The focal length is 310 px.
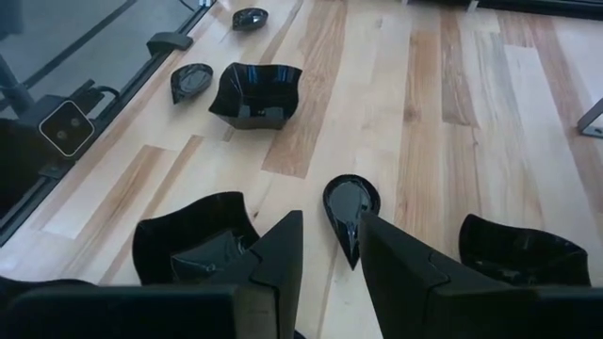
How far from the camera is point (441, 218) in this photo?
0.903ft

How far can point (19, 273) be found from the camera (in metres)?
0.245

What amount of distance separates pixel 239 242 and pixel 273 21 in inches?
14.56

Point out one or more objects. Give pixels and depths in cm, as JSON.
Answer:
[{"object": "teardrop plate", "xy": [350, 200], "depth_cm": 27.7}]

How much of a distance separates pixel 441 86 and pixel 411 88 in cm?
3.9

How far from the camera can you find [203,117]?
13.84 inches

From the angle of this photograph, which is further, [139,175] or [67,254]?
[139,175]

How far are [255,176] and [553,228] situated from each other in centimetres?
27.4

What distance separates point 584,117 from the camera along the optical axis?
0.331 m

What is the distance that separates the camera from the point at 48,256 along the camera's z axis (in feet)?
0.831

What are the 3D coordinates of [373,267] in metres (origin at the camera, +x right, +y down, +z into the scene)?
(0.021, 0.028, 0.089)

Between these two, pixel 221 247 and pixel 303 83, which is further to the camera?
pixel 303 83

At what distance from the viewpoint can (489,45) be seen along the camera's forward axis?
0.437 m

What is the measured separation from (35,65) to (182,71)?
2.422 m

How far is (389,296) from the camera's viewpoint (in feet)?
0.256

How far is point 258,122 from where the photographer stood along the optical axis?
0.326 meters

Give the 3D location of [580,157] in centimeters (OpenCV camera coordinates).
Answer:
(29.2, -1.4, 31.6)

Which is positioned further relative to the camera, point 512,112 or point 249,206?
point 512,112
